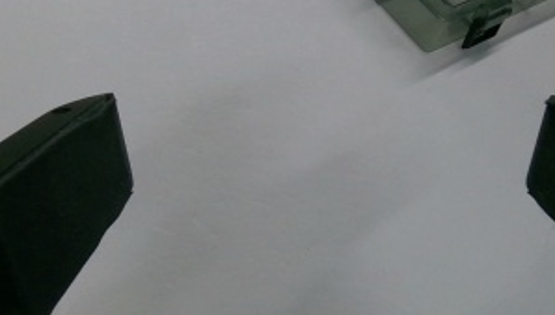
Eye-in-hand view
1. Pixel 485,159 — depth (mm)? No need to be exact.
Around 216 mm
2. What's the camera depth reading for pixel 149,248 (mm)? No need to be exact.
Around 192 mm
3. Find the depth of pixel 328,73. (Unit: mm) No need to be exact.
Around 243 mm
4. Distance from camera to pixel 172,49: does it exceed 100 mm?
Yes
